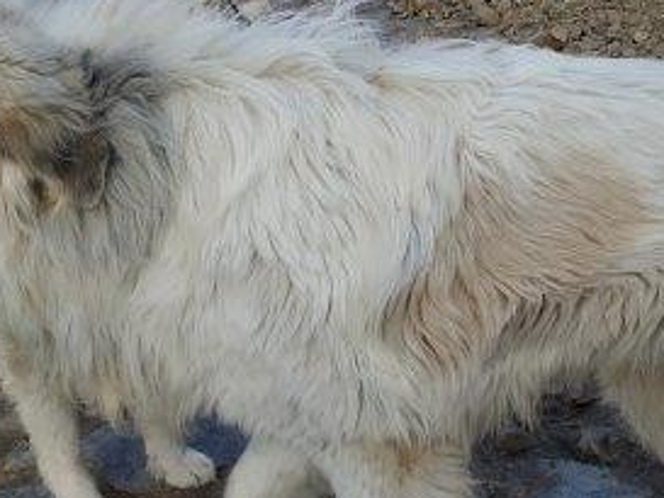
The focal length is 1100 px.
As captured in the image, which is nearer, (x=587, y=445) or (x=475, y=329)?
(x=475, y=329)

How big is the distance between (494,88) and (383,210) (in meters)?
0.39

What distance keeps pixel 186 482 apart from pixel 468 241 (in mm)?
1630

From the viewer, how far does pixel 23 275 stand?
2479 mm

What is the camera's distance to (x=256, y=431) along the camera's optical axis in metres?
2.48

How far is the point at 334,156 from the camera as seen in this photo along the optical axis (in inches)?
90.4

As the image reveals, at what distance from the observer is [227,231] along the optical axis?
2.29m

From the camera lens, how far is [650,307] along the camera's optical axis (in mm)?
2318

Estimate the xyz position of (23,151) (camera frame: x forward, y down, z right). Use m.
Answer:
(2.28, -0.19, -0.60)

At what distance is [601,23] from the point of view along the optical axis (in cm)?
775

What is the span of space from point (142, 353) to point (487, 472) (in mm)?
1443

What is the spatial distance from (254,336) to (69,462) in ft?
4.39

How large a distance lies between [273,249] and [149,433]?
1398 mm

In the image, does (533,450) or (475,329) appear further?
(533,450)

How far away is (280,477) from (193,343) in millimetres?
480

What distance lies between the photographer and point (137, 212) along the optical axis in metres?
2.33

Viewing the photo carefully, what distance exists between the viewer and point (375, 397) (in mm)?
2366

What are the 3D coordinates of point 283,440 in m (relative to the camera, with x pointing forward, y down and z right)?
(2.48, 0.43, -0.11)

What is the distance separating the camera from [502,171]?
2.30 metres

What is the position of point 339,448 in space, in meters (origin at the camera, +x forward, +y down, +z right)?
(2.43, 0.44, 0.02)

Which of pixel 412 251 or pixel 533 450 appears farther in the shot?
pixel 533 450
